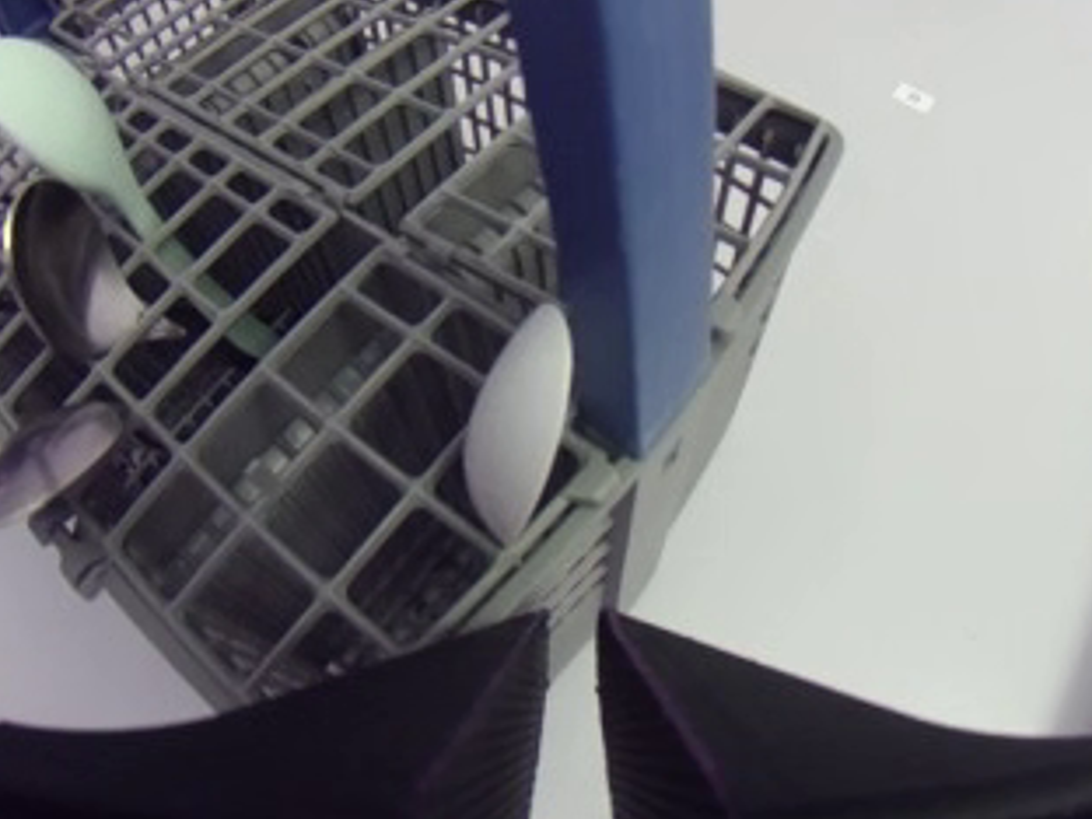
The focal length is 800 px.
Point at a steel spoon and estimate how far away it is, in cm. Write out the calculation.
Pixel: (516, 407)
Edges: (482, 518), (561, 305)
Size in pixels = sqrt((561 - 482)^2 + (518 - 305)^2) = 227 px
Real size ≈ 2.8 cm
Depth = focal length * real size / size in pixels = 800 * 2.8 / 227 = 9.9 cm
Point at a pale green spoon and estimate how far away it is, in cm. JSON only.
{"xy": [61, 117], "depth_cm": 10.8}
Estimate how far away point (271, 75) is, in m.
0.17
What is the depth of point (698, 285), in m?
0.10
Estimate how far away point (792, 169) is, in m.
0.14
